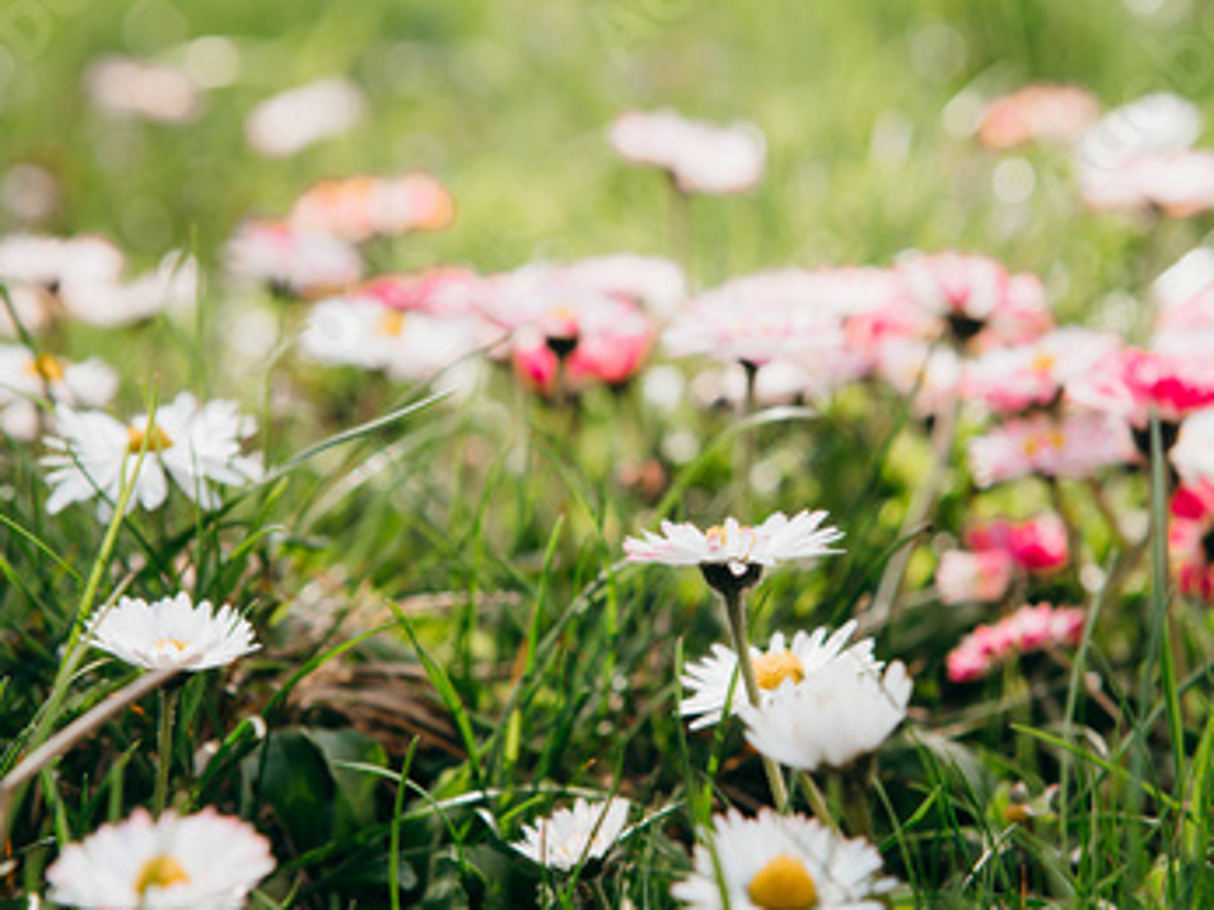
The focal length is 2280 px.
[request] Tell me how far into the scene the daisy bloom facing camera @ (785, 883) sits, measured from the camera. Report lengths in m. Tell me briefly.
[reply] Approximately 0.240 m.
